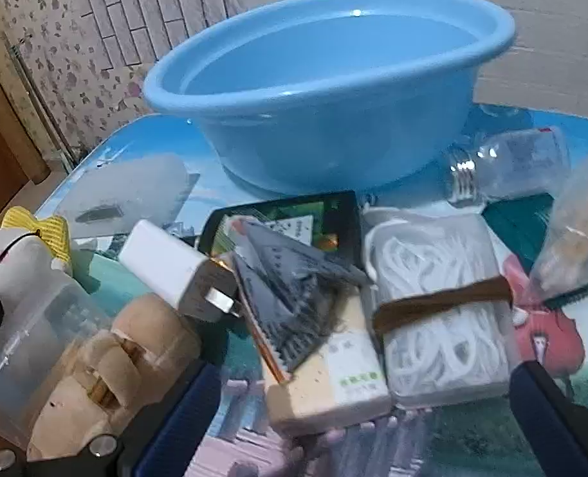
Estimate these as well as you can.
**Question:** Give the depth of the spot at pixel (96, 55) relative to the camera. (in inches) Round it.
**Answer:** 43

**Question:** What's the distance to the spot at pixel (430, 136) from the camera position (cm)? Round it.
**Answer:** 21

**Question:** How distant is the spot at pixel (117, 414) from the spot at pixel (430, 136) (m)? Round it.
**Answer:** 0.21

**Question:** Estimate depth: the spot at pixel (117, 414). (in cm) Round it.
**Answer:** 14

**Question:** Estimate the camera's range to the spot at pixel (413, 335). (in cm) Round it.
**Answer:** 15

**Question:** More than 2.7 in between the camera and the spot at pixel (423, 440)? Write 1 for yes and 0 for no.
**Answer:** 1

